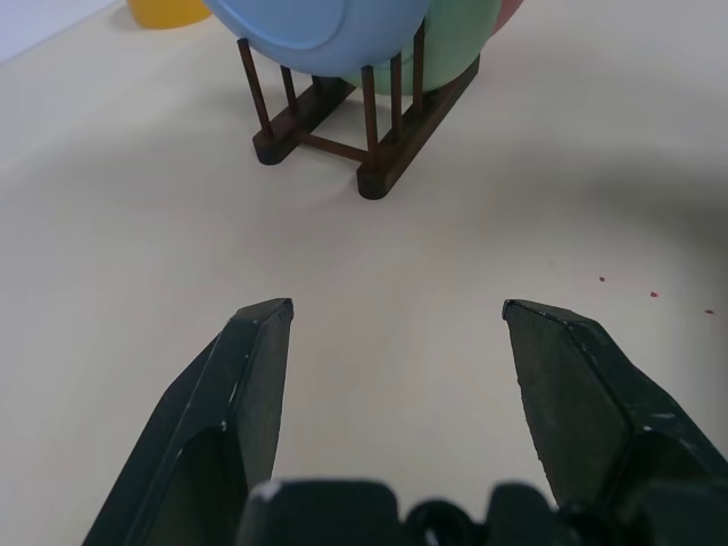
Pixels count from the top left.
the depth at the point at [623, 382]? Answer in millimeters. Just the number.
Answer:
66
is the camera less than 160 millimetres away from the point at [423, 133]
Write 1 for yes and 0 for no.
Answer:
0
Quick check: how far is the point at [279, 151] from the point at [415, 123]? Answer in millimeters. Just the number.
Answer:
108
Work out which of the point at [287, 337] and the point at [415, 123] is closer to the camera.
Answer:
point at [287, 337]
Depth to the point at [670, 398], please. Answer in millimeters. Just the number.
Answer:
64
